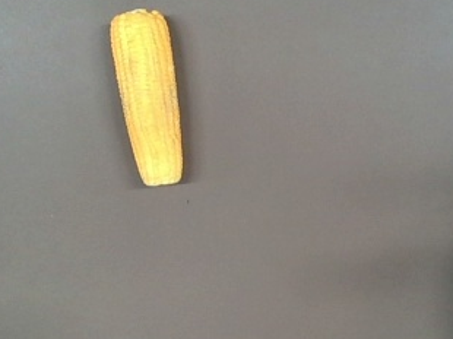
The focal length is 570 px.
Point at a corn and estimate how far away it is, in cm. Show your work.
Pixel: (141, 40)
Edges: (136, 11), (159, 185)
Size in pixels = sqrt((159 - 136)**2 + (185 - 11)**2) = 176 px
Real size ~ 15.2 cm
Distance from the camera = focal length * real size / size in pixels = 570 * 15.2 / 176 = 49.2 cm
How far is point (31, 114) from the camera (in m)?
0.535
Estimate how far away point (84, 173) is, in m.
0.550
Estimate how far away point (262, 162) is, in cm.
55.4
